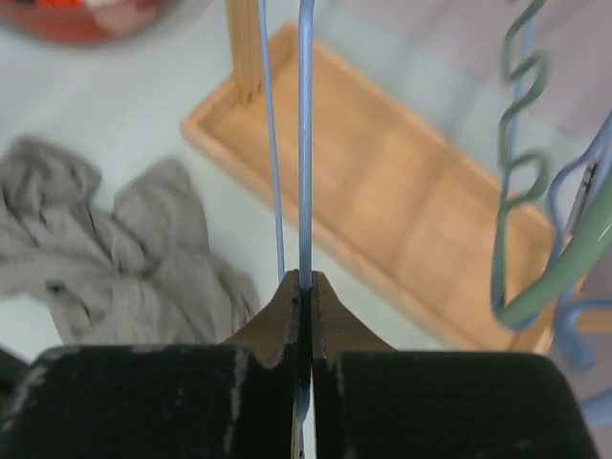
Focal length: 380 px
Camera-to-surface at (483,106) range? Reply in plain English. About 25.2 inches from the camera.
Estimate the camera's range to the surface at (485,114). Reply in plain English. Depth: 25.1 inches.
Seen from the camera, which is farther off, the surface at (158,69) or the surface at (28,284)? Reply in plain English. Farther: the surface at (158,69)
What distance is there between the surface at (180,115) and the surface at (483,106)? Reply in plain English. The distance is about 19.6 inches.
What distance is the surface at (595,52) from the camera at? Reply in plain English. Close to 20.2 inches.
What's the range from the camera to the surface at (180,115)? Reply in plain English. Approximately 21.9 inches.
